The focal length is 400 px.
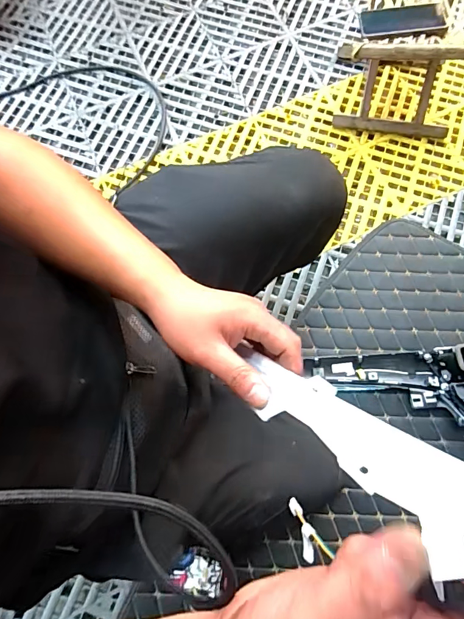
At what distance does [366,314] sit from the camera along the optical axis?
0.817m

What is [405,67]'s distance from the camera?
36.91 inches

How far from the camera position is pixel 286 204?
19.08 inches

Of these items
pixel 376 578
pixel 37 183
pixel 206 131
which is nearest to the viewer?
pixel 376 578

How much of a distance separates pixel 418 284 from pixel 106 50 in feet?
3.426

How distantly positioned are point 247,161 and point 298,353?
0.300 meters

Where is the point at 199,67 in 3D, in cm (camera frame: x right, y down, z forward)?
(-8.2, -66.8, 101.5)

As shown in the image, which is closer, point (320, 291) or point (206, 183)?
point (206, 183)

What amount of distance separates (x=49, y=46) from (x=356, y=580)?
1382mm

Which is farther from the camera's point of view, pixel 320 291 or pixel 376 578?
pixel 320 291

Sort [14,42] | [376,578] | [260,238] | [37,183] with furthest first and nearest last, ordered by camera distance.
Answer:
[14,42], [260,238], [37,183], [376,578]

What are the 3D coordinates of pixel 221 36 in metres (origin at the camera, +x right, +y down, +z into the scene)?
(-0.022, -0.777, 1.034)

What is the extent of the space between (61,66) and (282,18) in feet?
2.065

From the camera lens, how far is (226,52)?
1008 mm

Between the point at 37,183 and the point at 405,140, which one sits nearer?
the point at 37,183

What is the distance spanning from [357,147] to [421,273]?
34.7 centimetres

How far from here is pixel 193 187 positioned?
508 mm

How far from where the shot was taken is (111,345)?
0.421 meters

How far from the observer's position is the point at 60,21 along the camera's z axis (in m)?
1.105

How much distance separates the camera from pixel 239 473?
0.544 m

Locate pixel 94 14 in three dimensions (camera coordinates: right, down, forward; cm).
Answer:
(-39.4, -86.7, 109.7)

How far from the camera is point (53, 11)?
1.118 m

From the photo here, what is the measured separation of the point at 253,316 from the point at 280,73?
3.010ft
